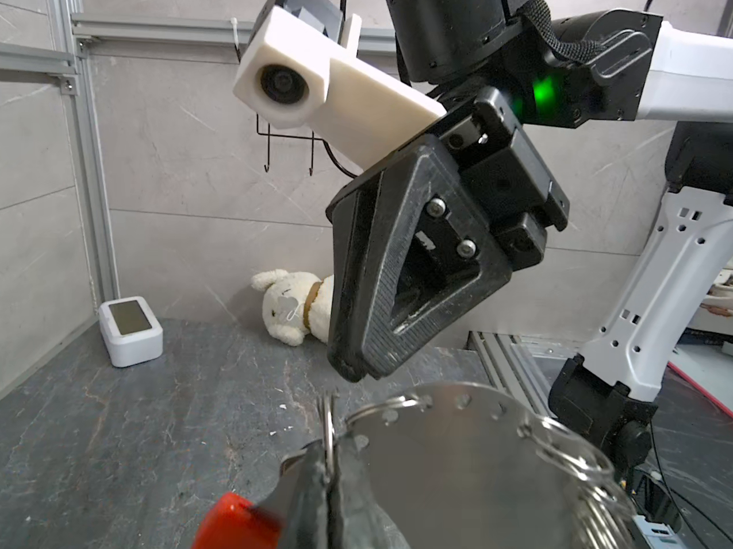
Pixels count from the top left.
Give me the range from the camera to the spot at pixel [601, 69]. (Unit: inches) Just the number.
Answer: 8.4
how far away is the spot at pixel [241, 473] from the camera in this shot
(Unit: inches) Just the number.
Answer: 18.0
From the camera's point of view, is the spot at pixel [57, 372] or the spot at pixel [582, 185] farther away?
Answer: spot at pixel [582, 185]
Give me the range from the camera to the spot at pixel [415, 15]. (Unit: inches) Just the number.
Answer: 7.7
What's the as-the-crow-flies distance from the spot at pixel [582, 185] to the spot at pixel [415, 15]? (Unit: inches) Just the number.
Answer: 23.3
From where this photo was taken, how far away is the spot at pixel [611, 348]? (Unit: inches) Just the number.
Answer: 16.4
